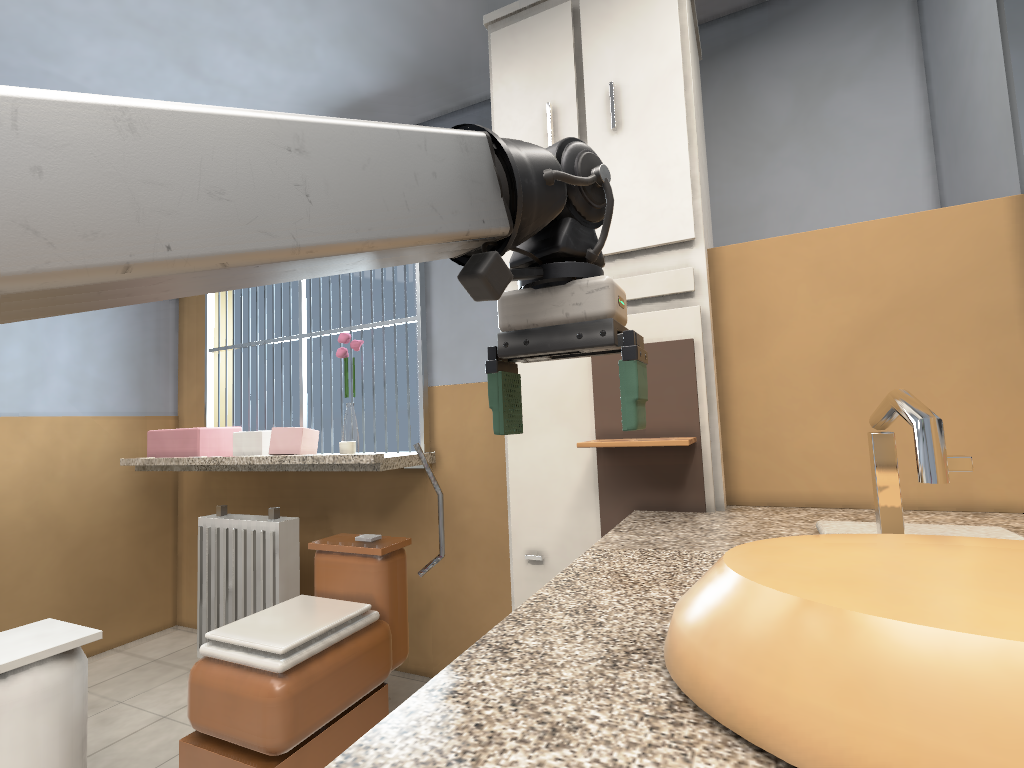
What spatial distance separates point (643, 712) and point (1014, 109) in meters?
1.487

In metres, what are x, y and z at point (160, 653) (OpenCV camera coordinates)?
(-1.831, 1.404, 2.631)

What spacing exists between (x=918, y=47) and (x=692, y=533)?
5.803 ft

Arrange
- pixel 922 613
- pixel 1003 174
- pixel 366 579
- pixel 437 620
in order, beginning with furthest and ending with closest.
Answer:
pixel 437 620 > pixel 366 579 > pixel 1003 174 > pixel 922 613

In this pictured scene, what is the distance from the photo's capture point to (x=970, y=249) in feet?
3.619

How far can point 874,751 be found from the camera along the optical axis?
293 millimetres

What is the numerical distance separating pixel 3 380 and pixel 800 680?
334.1 centimetres

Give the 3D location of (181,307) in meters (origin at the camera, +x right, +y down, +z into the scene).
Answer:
(-2.072, -0.480, 3.166)

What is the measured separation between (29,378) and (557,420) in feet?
9.005

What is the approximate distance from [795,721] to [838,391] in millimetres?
1067

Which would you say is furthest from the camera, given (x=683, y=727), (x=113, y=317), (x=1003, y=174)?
(x=113, y=317)

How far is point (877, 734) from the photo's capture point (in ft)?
0.965

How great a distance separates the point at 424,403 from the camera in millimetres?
2307

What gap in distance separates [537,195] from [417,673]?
8.051 feet

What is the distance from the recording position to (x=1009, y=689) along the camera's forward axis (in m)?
0.275

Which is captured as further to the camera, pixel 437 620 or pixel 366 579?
pixel 437 620

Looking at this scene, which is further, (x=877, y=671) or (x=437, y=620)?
(x=437, y=620)

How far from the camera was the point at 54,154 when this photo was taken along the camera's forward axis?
168 millimetres

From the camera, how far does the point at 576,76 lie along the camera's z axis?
143.6cm

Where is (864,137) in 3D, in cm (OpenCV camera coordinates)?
(115.7, -80.9, 165.8)

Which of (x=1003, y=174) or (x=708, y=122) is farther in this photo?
(x=708, y=122)

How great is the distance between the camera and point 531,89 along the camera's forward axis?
4.818 ft

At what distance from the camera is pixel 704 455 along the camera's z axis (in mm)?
1215
